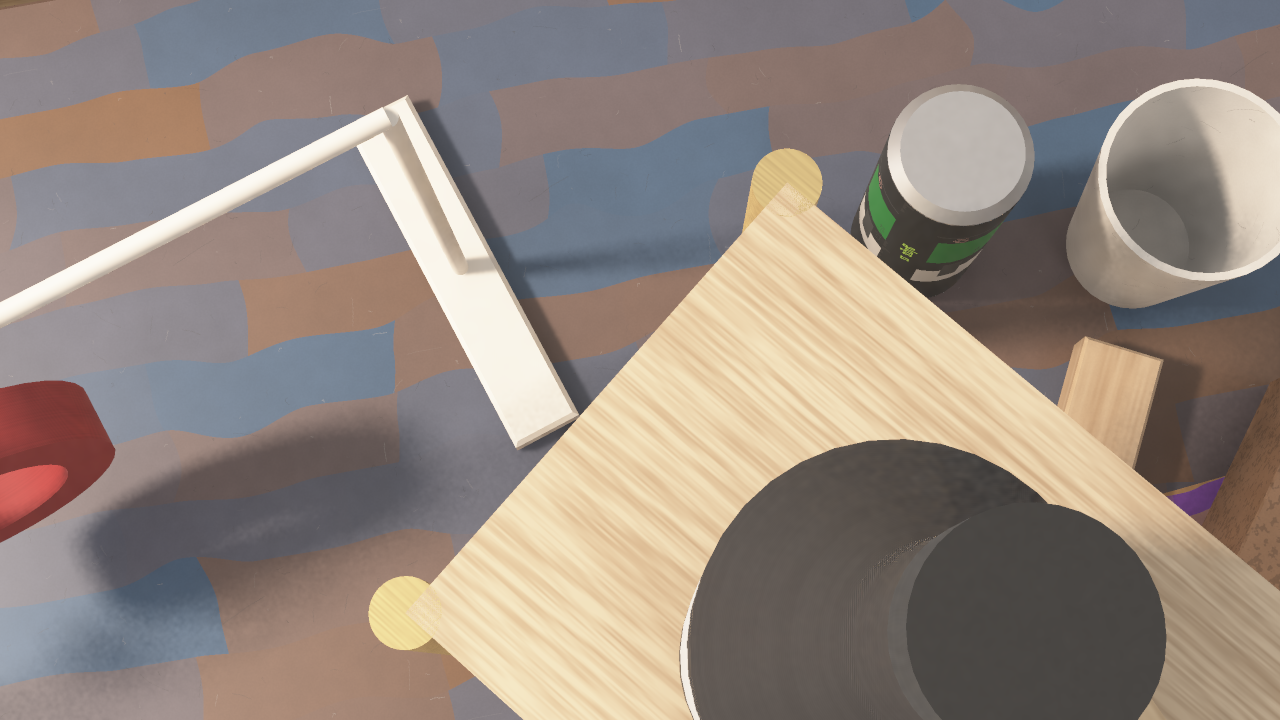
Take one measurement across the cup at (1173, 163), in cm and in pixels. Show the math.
Physical size ≈ 8.4 cm
Edges: (1173, 82), (1173, 298)
Apparent size = 298 − 82 = 216 px
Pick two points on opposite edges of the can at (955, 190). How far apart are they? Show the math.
Physical size ≈ 5.1 cm
Edges: (887, 139), (1000, 224)
Apparent size = √((1000 − 887)² + (224 − 139)²) = 141 px
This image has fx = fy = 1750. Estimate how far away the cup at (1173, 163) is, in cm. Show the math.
Distance from the camera = focal length × physical size / apparent size = 1750 × 8.4 / 216 = 68.1 cm
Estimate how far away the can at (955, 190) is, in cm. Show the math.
Distance from the camera = focal length × physical size / apparent size = 1750 × 5.1 / 141 = 63.3 cm
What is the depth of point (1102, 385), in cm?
72.5
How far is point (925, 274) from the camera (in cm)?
70.4
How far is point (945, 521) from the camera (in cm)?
27.6
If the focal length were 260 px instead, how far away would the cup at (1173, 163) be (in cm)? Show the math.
Distance from the camera = focal length × physical size / apparent size = 260 × 8.4 / 216 = 10.1 cm
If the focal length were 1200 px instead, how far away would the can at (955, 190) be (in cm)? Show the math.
Distance from the camera = focal length × physical size / apparent size = 1200 × 5.1 / 141 = 43.4 cm
